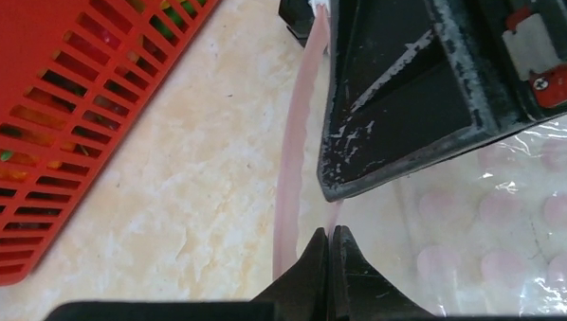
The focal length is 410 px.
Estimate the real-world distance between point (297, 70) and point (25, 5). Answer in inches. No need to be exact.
About 7 inches.
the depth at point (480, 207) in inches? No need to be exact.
About 11 inches.
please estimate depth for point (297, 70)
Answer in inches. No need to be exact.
About 14 inches.
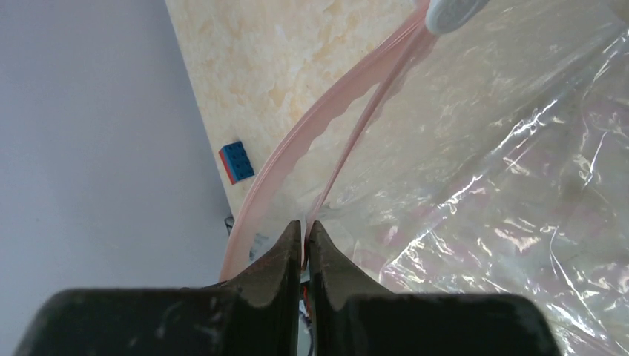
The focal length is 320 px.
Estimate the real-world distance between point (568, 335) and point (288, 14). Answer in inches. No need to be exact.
About 14 inches.
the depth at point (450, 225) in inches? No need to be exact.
About 10 inches.
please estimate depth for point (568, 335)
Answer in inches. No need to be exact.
About 8 inches.
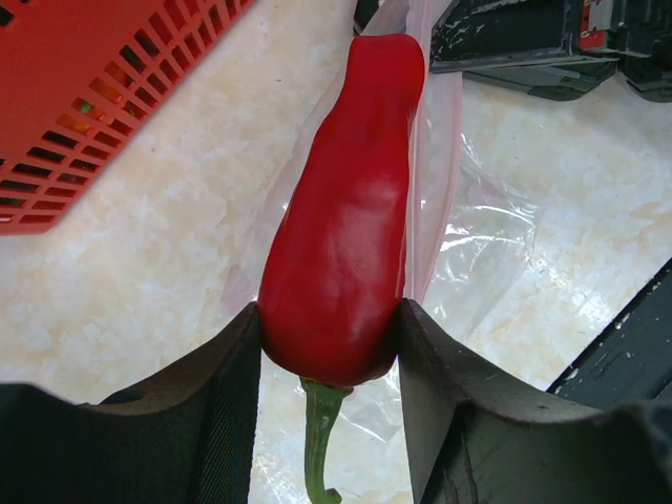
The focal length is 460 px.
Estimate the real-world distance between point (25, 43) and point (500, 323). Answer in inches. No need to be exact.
About 15 inches.
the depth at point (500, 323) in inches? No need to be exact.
About 16 inches.
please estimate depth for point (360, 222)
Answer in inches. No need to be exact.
About 5 inches.
